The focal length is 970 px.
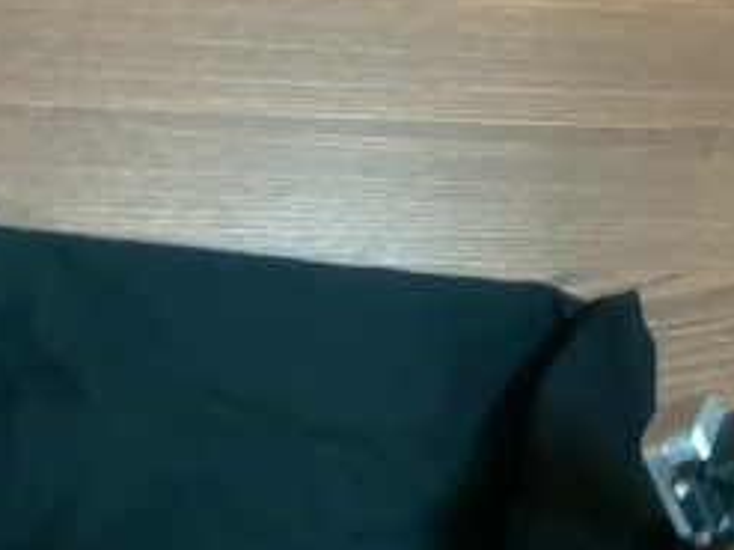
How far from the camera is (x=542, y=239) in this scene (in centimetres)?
58.4

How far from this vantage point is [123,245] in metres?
0.516

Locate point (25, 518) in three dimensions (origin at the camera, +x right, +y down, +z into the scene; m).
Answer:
(-0.157, 0.111, 0.465)

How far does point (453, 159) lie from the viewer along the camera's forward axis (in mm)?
580

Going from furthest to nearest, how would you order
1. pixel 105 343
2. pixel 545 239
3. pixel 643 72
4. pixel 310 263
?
1. pixel 643 72
2. pixel 545 239
3. pixel 310 263
4. pixel 105 343

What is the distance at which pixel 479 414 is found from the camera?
54.2cm

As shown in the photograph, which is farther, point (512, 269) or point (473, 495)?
point (512, 269)

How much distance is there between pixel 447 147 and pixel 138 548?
0.918 ft

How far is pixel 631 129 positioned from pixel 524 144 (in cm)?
7.9

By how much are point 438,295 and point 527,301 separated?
0.055 m

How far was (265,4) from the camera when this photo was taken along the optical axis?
571 millimetres

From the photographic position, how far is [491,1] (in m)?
0.611

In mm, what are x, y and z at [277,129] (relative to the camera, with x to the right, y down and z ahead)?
(-51, -85, 556)

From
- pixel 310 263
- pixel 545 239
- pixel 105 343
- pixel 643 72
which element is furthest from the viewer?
pixel 643 72

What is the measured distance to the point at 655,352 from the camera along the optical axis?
580 mm

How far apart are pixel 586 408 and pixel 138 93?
0.998 ft

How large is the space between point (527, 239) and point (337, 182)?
0.396 ft

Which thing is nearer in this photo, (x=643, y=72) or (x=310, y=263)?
(x=310, y=263)

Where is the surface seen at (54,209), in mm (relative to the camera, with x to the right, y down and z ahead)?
(-163, -35, 515)

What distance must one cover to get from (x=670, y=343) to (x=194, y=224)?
29.5 cm

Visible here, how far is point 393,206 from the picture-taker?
0.564m

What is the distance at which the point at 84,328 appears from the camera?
496 millimetres

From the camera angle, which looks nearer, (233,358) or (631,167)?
(233,358)
